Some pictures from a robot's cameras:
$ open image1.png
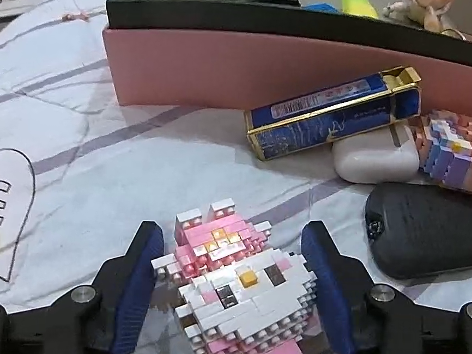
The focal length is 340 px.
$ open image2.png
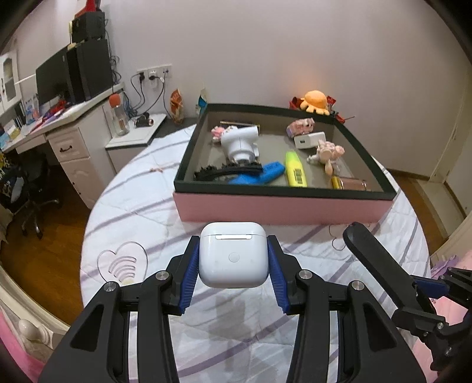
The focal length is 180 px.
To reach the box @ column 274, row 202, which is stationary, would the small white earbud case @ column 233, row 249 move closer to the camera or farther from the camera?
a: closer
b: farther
b
